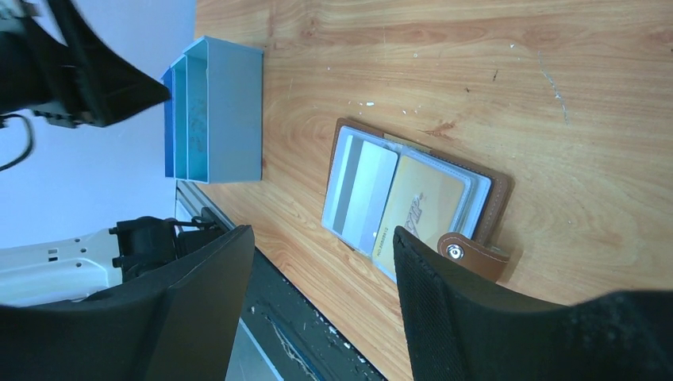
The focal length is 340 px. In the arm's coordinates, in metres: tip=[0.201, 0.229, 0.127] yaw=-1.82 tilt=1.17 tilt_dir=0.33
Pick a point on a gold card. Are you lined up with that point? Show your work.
Gold card: pixel (426, 192)
Going straight down, the gripper lands at: (451, 222)
Gap right in the picture ≈ -0.018 m
Gap up in the picture ≈ 0.019 m
Picture right, in the arm's axes = (cos(yaw), sin(yaw)) = (cos(-1.82), sin(-1.82)) = (-0.247, -0.969)
Picture up, in the arm's axes = (-sin(yaw), cos(yaw)) = (0.969, -0.247)
Move = gap right * picture right + gap up * picture up = -0.018 * (-0.247, -0.969) + 0.019 * (0.969, -0.247) = (0.023, 0.013) m
New position = tip + move = (0.201, 0.229) + (0.023, 0.013) = (0.224, 0.242) m
Length of the move = sqrt(0.023^2 + 0.013^2) = 0.026 m
Lined up (within 0.02 m)? 0.026 >= 0.02, so no
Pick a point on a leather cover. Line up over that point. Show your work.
Leather cover: pixel (482, 261)
Going straight down, the gripper lands at: (451, 222)
Gap right in the picture ≈ 0.024 m
Gap up in the picture ≈ -0.020 m
Picture right, in the arm's axes = (cos(yaw), sin(yaw)) = (cos(-1.82), sin(-1.82)) = (-0.247, -0.969)
Picture up, in the arm's axes = (-sin(yaw), cos(yaw)) = (0.969, -0.247)
Move = gap right * picture right + gap up * picture up = 0.024 * (-0.247, -0.969) + (-0.020) * (0.969, -0.247) = (-0.025, -0.018) m
New position = tip + move = (0.201, 0.229) + (-0.025, -0.018) = (0.176, 0.211) m
Length of the move = sqrt((-0.025)^2 + (-0.018)^2) = 0.031 m
Lined up before the move (within 0.02 m)? 0.031 >= 0.02, so no
